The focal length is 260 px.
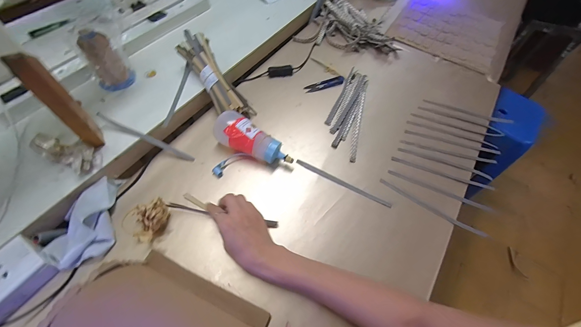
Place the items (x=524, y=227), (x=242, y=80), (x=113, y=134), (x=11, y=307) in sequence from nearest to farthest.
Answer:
(x=11, y=307)
(x=113, y=134)
(x=242, y=80)
(x=524, y=227)

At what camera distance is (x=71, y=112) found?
384mm

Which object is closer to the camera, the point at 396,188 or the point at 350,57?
the point at 396,188

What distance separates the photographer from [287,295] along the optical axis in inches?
15.15

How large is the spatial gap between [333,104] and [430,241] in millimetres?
332

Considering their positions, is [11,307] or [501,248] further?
[501,248]

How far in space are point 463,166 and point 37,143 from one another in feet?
2.551

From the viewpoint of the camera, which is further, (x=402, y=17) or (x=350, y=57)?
(x=402, y=17)

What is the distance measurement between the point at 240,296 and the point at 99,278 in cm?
18.0

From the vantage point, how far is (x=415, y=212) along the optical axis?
0.454m

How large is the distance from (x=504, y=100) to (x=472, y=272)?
713 millimetres

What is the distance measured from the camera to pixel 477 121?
572 mm

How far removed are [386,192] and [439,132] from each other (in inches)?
7.77

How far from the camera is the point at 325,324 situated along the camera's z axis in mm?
372

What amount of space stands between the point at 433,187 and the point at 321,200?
0.216m

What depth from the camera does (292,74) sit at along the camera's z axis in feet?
2.074

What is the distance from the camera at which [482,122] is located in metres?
0.573

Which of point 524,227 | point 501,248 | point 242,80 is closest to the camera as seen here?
point 242,80

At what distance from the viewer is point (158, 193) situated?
0.458 meters

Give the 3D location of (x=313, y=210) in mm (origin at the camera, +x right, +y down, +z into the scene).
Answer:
(40, 82, 450)

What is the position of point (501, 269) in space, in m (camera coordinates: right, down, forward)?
(0.897, 0.449, 1.091)

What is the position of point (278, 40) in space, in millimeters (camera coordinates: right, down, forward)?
(-32, -338, 703)

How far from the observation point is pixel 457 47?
0.709 m
